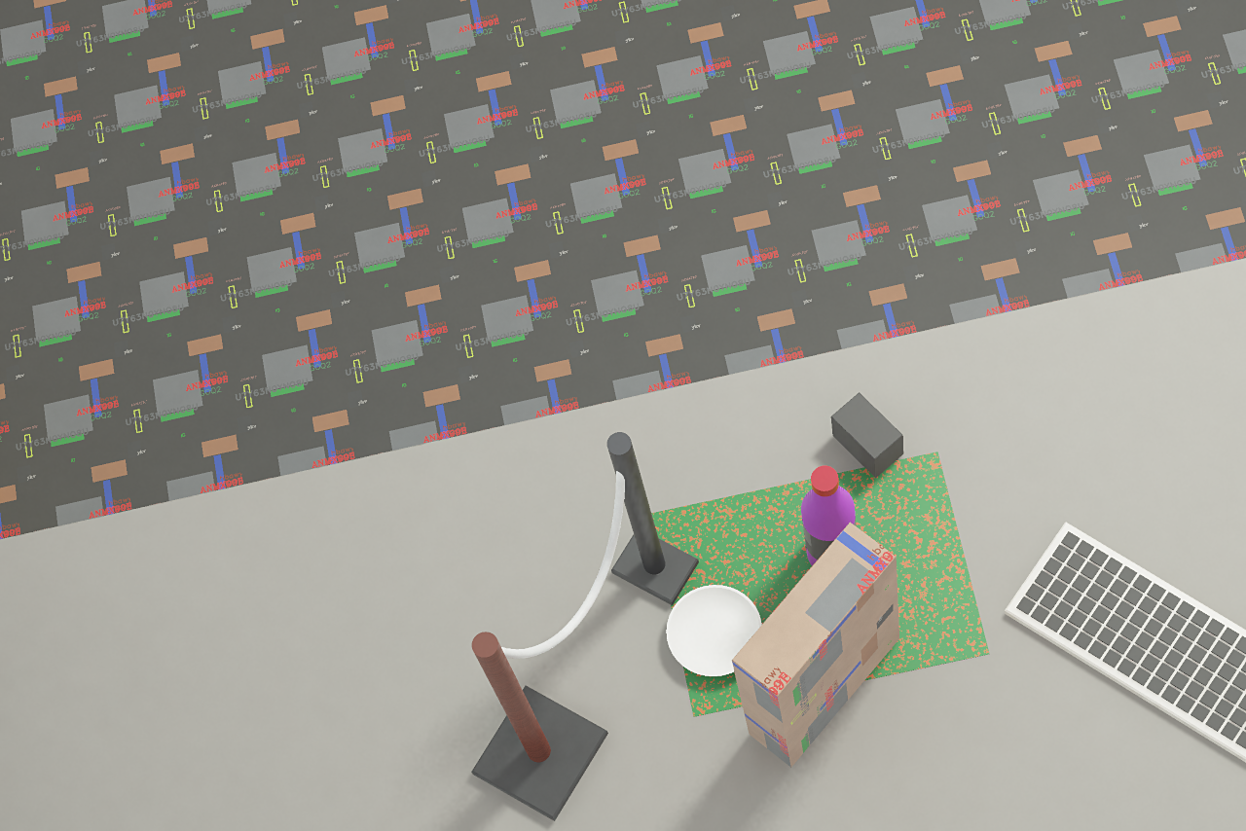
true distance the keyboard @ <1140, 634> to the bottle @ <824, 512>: 1.3 ft
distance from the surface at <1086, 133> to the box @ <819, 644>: 5.5 ft
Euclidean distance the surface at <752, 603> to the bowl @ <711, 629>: 0.2 ft
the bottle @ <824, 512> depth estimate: 9.6 ft
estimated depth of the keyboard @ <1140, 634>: 9.8 ft
